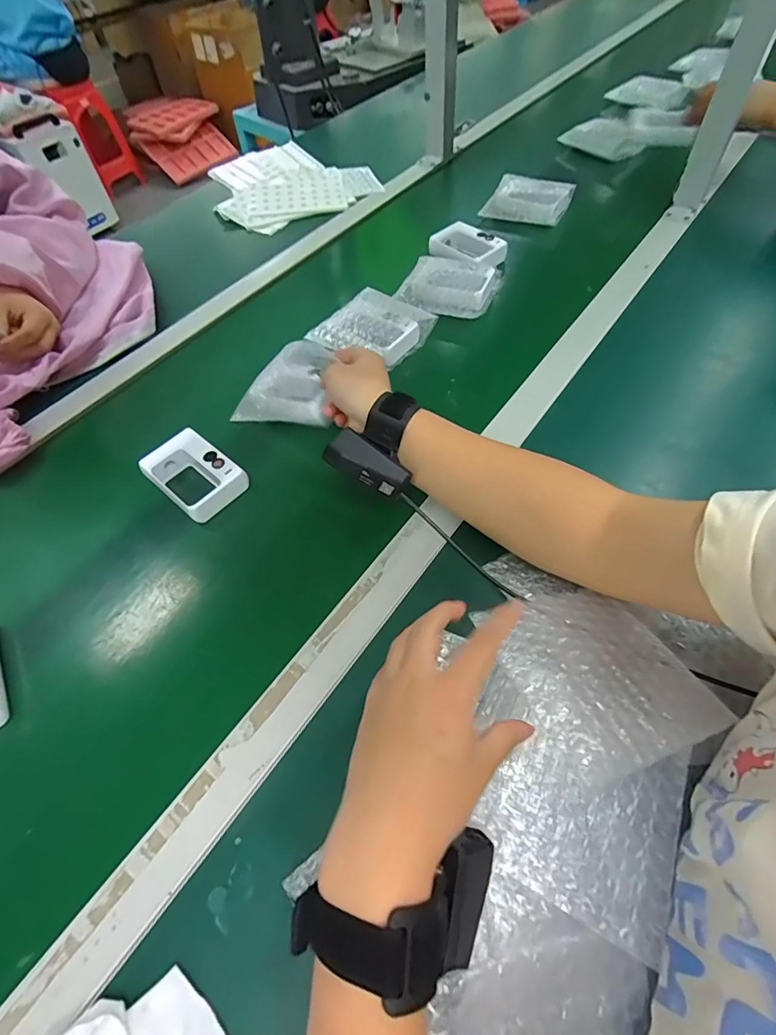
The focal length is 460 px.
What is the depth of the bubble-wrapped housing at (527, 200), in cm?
72.1
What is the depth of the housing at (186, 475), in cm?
46.2
